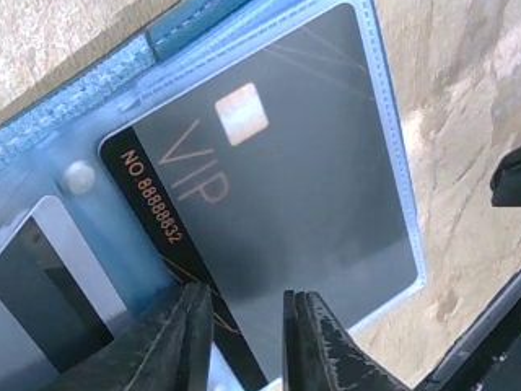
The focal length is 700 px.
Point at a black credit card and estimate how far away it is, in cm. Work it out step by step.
Location: (253, 173)
Edge pixels: (171, 270), (385, 139)
Apparent size = sqrt((385 - 171)^2 + (270 - 139)^2) = 251 px
Physical size ≈ 5.3 cm
Depth = focal length * physical size / apparent size = 700 * 5.3 / 251 = 14.8 cm
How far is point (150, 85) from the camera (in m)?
0.120
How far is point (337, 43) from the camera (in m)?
0.133
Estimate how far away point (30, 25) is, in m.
0.111
